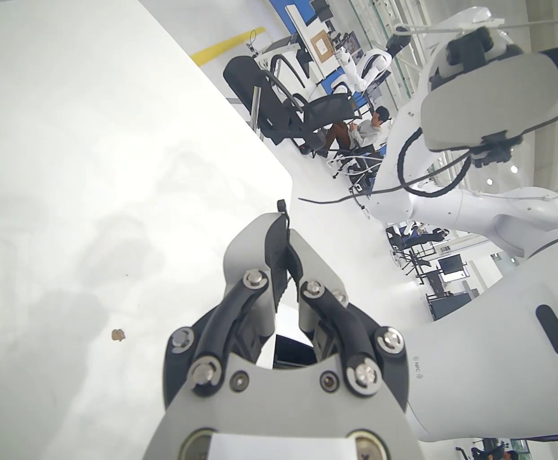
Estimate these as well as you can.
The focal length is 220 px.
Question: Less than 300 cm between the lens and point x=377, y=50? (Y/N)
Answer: Y

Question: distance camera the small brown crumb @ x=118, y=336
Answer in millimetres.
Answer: Around 215 mm.

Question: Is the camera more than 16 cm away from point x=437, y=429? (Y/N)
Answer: Y

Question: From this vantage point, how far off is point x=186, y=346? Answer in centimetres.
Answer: Approximately 6.9 cm.

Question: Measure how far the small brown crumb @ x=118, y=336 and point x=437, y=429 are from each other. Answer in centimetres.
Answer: Estimated: 51.7 cm.

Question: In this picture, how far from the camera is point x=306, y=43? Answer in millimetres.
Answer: About 1676 mm.

